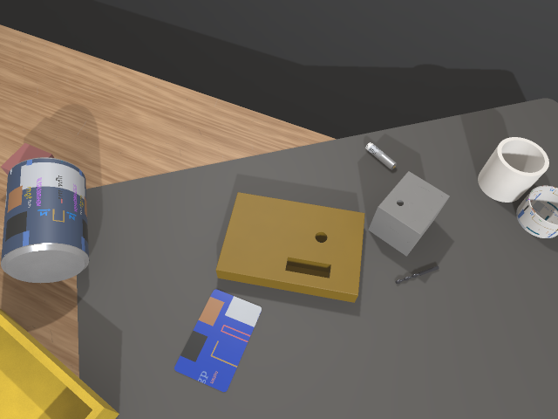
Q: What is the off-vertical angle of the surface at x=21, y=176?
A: 74 degrees
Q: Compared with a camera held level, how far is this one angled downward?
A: 58 degrees
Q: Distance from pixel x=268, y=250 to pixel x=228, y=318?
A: 7.8cm
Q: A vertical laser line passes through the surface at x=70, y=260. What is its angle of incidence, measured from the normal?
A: 90 degrees
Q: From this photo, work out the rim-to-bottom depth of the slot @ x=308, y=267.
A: 2.0cm
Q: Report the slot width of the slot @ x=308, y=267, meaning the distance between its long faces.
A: 1.5cm
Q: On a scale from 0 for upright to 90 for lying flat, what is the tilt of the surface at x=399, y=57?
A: 0 degrees
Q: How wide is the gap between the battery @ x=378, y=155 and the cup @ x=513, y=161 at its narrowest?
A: 10.1cm
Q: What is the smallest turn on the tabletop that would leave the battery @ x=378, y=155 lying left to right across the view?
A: 50 degrees
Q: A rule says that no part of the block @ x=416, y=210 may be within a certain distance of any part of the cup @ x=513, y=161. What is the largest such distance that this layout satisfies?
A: 7.9cm
